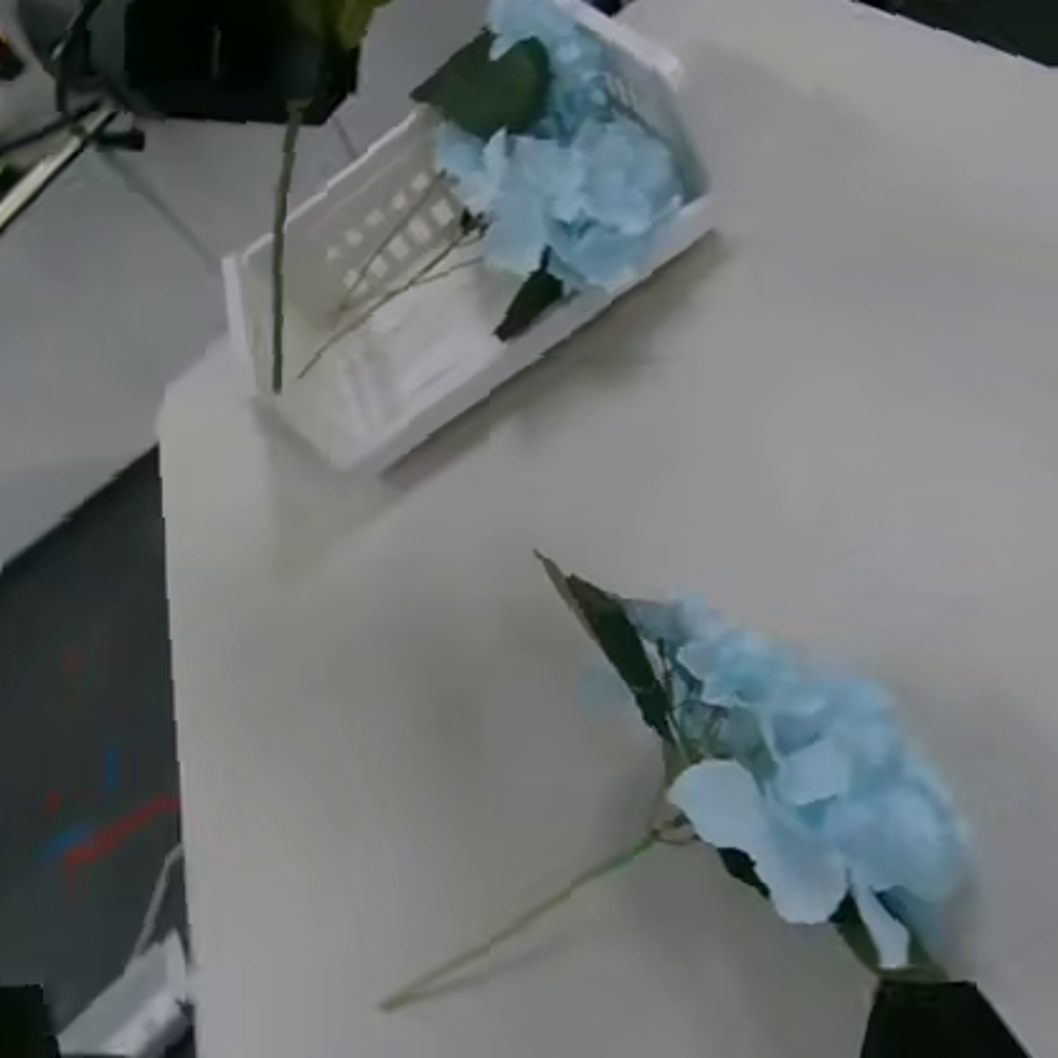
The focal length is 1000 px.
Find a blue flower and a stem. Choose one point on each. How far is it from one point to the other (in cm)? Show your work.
Blue flower: at (818, 790), depth: about 34.8 cm
Stem: at (298, 107), depth: about 45.7 cm
Difference in the image plane: about 34.6 cm
Depth difference = 45.7 - 34.8 = 10.9 cm
Straight-line distance = sqrt(difference in the image plane^2 + depth difference^2) = sqrt(34.6^2 + 10.9^2) = 36.3 cm
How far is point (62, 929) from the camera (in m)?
1.82
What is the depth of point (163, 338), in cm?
249.8
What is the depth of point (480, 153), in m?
0.74
